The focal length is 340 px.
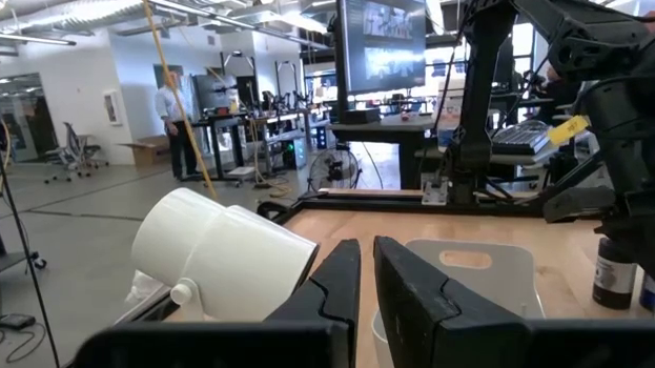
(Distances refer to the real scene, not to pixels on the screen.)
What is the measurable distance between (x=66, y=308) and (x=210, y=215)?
2.454 meters

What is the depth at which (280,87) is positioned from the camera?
5.341 metres

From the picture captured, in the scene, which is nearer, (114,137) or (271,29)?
(271,29)

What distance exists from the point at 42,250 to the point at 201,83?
8.381 feet

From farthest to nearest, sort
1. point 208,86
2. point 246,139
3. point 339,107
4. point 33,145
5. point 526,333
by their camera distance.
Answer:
point 33,145, point 246,139, point 208,86, point 339,107, point 526,333

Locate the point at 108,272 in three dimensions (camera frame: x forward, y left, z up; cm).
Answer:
(250.9, 161.5, -65.7)

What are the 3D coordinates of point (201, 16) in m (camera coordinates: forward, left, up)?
(5.205, 1.924, 2.558)

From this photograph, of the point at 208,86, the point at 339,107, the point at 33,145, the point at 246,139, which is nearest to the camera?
the point at 339,107

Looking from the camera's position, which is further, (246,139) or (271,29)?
(271,29)

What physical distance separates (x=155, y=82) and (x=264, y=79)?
2170 mm

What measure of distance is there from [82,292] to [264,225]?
8.529ft

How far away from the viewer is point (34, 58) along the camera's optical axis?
557.2cm

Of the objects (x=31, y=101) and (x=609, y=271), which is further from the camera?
(x=31, y=101)

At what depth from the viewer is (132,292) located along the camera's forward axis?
4.066 ft

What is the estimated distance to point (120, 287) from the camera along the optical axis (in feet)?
7.504

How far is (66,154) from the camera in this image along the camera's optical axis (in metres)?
5.870

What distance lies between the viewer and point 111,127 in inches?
231.70

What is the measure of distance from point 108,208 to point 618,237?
15.771ft

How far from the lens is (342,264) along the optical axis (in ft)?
0.273

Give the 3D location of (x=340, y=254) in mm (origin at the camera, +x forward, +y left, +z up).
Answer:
(90, -3, -19)

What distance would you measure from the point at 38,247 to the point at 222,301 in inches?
151.23

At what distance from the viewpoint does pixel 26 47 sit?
18.152 ft

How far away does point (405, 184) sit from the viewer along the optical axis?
1.203 m
